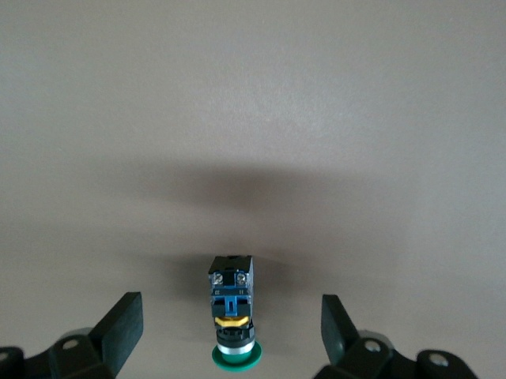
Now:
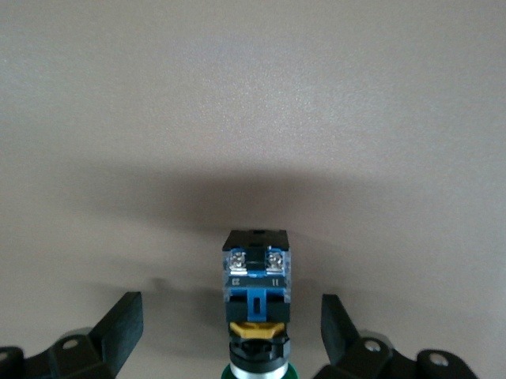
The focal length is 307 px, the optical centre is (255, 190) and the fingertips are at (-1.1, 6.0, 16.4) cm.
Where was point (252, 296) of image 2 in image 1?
[227, 300]
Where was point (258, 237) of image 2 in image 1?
[231, 262]
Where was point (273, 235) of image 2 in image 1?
[242, 260]
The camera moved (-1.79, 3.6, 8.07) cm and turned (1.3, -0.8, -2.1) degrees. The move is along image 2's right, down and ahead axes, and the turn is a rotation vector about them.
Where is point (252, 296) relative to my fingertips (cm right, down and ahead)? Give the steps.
Same point in image 1: (227, 300)
Lens distortion: small
With the camera's turn undone = (227, 300) rotated by (-1.3, 0.8, 2.1) degrees = (227, 307)
Disparity in x = 227 - 252 = -25 px
Pixels from centre = 227 - 255 = -28 px
Depth = (focal length * move right - pixels from centre * move ahead) / disparity = (307 * (-1.79) - (-28) * 8.07) / (-25) = (-549.53 - (-225.96)) / (-25) = -323.57 / (-25) = 12.9 cm
Right of the camera = (x - centre x) * depth / focal length = (252 - 255) * 12.9 / 307 = -0.1 cm
Down from the camera = (y - centre y) * depth / focal length = (296 - 190) * 12.9 / 307 = 4.5 cm
Offset = (right, down, depth) - fingertips = (-0.1, 4.5, 12.9) - (-1.1, 6.0, 16.4) = (1.0, -1.5, -3.5) cm
If I closed now, would that point be between the fingertips? no
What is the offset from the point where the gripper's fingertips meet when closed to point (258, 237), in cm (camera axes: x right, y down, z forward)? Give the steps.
Same point in image 1: (231, 262)
Lens distortion: small
With the camera's turn undone = (231, 262) rotated by (-1.3, 0.8, 2.1) degrees = (232, 268)
Disparity in y = 268 - 237 = 31 px
Pixels from centre = 268 - 190 = 78 px
Depth = (focal length * move down - pixels from centre * move ahead) / disparity = (307 * 3.6 - 78 * 8.07) / 31 = (1105.2 - 629.46) / 31 = 475.74 / 31 = 15.3 cm
Right of the camera = (x - centre x) * depth / focal length = (258 - 255) * 15.3 / 307 = 0.1 cm
Down from the camera = (y - centre y) * depth / focal length = (237 - 190) * 15.3 / 307 = 2.3 cm
Offset = (right, down, depth) - fingertips = (0.1, 2.3, 15.3) - (-1.1, 6.0, 16.4) = (1.2, -3.7, -1.1) cm
If I closed now, would that point be between the fingertips? no
